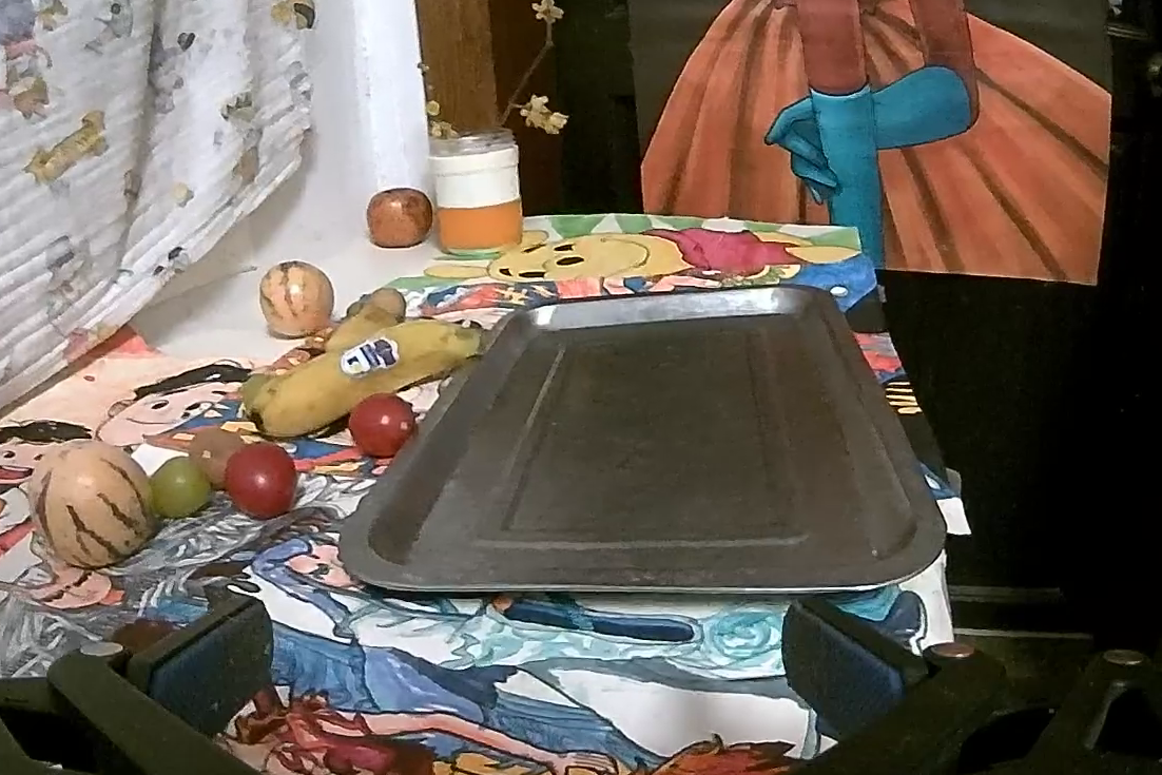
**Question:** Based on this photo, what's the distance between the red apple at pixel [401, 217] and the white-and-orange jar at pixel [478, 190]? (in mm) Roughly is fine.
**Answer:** Approx. 99 mm

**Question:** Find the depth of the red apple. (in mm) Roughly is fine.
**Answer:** Approx. 733 mm

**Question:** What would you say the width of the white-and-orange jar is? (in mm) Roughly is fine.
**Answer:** Approx. 78 mm

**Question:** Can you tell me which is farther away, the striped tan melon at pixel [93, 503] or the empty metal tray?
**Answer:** The empty metal tray

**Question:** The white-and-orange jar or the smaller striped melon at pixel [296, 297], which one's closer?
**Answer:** The smaller striped melon

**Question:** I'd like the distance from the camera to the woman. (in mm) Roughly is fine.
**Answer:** Approx. 759 mm

